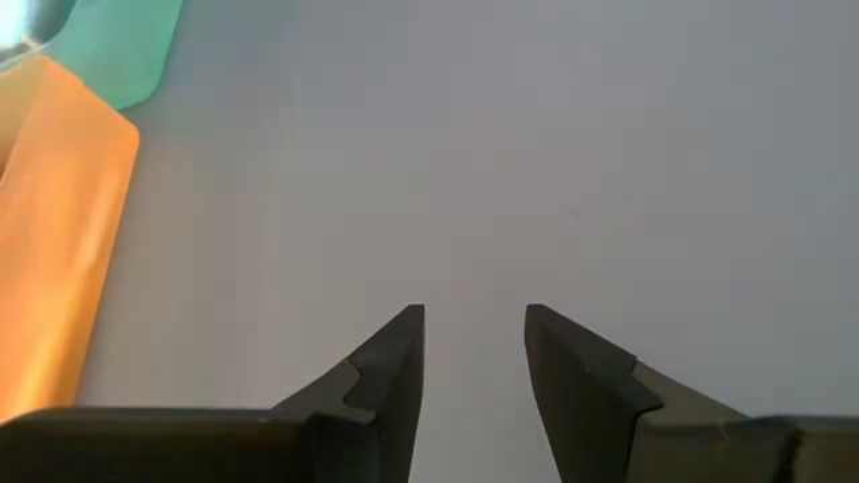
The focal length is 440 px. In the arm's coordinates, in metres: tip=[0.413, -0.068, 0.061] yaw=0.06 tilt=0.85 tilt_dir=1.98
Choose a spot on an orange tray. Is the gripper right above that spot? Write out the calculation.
Orange tray: pixel (70, 141)
Going straight down, the gripper lands at: (522, 363)
Error right in the image ≈ -0.260 m
Error up in the image ≈ 0.143 m
Image right, in the arm's axes = (cos(yaw), sin(yaw)) = (cos(0.06), sin(0.06)) = (0.998, 0.060)
Image up, in the arm's axes = (-sin(yaw), cos(yaw)) = (-0.060, 0.998)
Move = error right · image right + error up · image up = -0.260 · (0.998, 0.060) + 0.143 · (-0.060, 0.998) = (-0.268, 0.127) m
Goal = tip + move = (0.413, -0.068) + (-0.268, 0.127) = (0.145, 0.059) m
Distance to move = √((-0.268)² + 0.127²) = 0.297 m
Lined up (within 0.02 m)? 0.297 ≥ 0.02, so no
